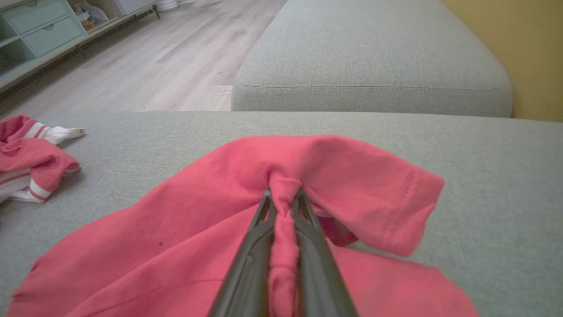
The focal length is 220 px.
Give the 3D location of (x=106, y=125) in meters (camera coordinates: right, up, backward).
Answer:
(-0.270, 0.079, -0.326)

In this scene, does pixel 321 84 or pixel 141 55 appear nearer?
pixel 321 84

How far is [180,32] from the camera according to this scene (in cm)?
186.4

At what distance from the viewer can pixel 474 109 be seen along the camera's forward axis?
36.4 cm

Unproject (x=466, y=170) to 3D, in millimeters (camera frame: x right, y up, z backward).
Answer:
(171, 6, -197)

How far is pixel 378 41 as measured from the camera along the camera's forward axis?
1.426 ft

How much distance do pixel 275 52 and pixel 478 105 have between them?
0.399 meters

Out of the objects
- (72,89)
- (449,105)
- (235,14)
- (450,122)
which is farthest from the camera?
(235,14)

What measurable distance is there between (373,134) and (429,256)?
0.140m

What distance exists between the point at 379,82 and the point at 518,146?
9.02 inches

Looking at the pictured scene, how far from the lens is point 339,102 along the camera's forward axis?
399 millimetres

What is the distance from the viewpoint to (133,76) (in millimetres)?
1378

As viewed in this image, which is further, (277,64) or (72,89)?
(72,89)

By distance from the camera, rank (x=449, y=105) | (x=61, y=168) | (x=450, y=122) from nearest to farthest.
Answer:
(x=61, y=168)
(x=450, y=122)
(x=449, y=105)

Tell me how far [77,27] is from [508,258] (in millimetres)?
2558

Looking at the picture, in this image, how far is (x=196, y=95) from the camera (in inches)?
43.93

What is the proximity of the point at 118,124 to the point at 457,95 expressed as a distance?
0.552 meters

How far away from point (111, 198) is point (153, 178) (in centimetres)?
4.3

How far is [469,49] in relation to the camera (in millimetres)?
410

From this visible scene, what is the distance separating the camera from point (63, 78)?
1.541 meters

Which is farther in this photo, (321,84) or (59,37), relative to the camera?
(59,37)

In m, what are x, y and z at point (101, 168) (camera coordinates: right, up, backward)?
(-0.211, 0.009, -0.249)

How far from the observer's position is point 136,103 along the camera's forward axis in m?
1.138
